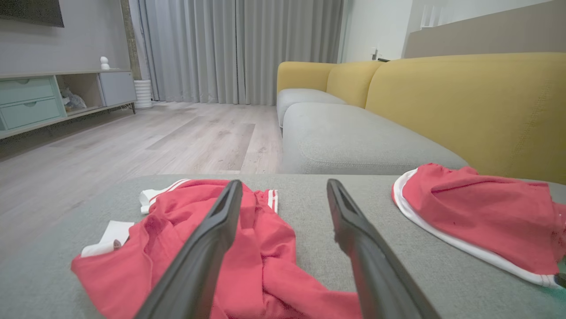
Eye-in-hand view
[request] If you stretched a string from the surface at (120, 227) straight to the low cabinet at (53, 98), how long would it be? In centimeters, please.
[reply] 207.1 cm
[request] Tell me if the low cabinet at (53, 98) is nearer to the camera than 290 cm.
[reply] Yes
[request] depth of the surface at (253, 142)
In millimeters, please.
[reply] 1756 mm from the camera.
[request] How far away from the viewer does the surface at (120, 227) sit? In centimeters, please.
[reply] It's 22.8 cm away.
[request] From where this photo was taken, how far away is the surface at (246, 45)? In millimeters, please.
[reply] About 3207 mm from the camera.
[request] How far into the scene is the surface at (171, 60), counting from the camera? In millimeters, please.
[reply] 3214 mm, roughly.
